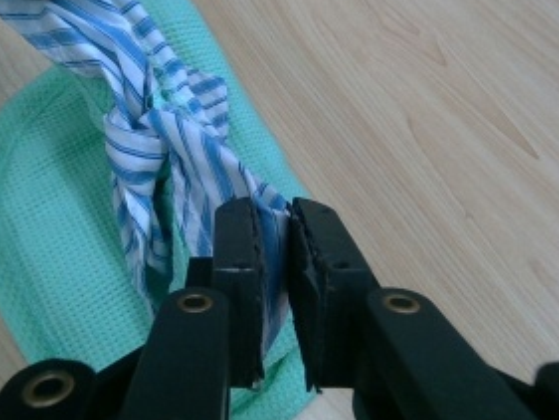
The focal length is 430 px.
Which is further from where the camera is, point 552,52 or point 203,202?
point 552,52

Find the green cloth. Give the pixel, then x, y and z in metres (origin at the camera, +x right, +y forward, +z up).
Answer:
[52, 215], at (-0.089, 0.161, -0.002)

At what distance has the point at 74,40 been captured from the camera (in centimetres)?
10.0

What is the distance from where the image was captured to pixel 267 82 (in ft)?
0.720

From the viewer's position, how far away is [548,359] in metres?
0.197

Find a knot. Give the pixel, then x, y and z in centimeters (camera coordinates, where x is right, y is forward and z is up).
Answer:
[142, 130], at (-3.1, 9.6, 1.8)

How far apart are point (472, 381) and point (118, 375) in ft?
0.156

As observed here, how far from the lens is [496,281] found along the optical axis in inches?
8.11

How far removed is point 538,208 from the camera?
0.230m

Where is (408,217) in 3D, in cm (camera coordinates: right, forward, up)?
(5.9, 20.8, -0.4)

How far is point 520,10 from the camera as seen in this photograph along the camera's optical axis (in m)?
0.295

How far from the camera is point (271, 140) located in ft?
0.659

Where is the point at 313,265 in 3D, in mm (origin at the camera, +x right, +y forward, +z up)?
(6, 80, -10)

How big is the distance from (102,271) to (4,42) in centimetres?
12.5

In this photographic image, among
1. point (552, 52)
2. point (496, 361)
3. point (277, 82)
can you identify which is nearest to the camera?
point (496, 361)

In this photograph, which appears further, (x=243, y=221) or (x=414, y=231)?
(x=414, y=231)

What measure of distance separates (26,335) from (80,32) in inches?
4.11

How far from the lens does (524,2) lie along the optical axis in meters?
0.299

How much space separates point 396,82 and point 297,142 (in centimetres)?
7.4
